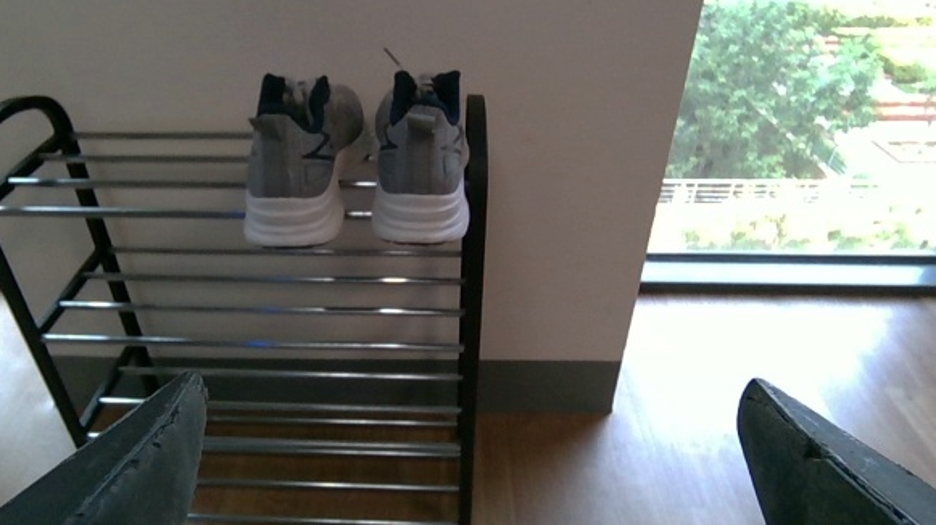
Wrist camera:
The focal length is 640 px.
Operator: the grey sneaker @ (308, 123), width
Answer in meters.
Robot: 0.080 meters.
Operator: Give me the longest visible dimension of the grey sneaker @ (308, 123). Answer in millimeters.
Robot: 142 millimeters.
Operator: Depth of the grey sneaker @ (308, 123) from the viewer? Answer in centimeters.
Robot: 53.4 centimeters.
